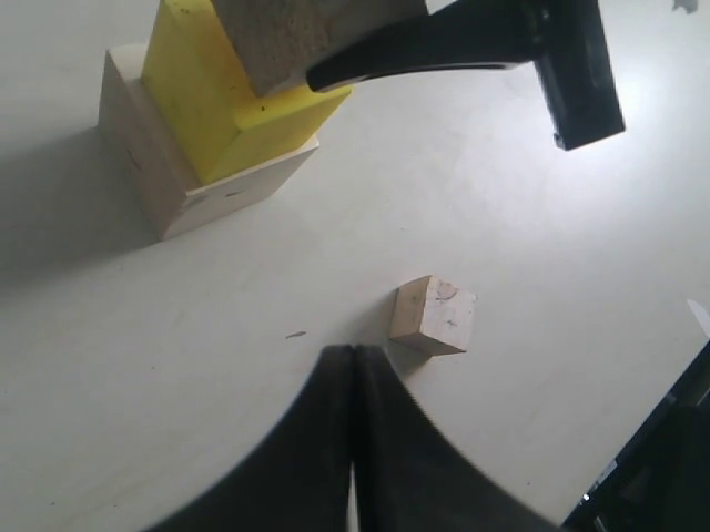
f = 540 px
Judging by eye, the spot at (95, 479) is 27.6cm from the camera.
The picture puts the spot at (671, 497) at a depth of 45.9cm.
distance from the spot at (100, 330) to the spot at (689, 423) is roughly 49.2cm
Seen from the camera, the spot at (689, 423) lies further off than the spot at (100, 330) by about 19.8cm.
The depth of the spot at (546, 125) is 51.2cm.
